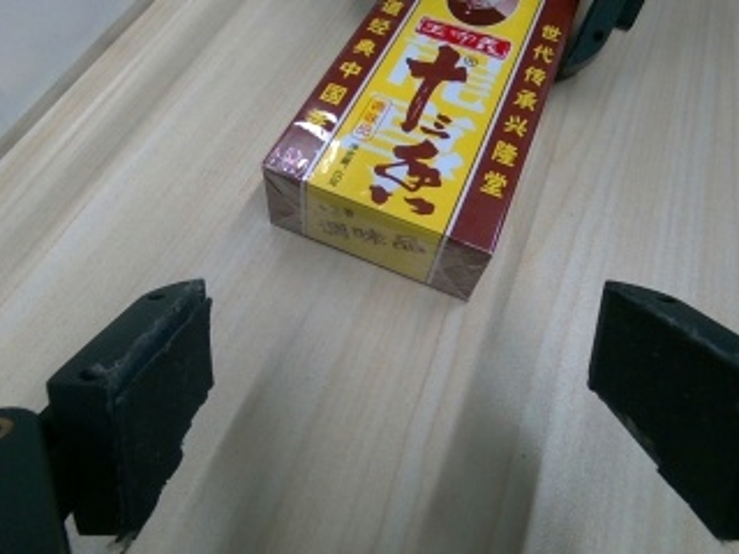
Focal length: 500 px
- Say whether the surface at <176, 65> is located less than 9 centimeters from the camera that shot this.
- no
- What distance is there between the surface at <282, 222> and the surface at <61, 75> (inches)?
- Around 3.6 inches.
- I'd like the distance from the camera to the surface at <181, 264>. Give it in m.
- Around 0.133 meters.
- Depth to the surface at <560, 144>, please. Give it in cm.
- Roughly 16.6 centimeters.
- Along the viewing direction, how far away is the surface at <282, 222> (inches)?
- 5.4 inches, roughly.
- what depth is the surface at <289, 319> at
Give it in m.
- Its depth is about 0.129 meters.
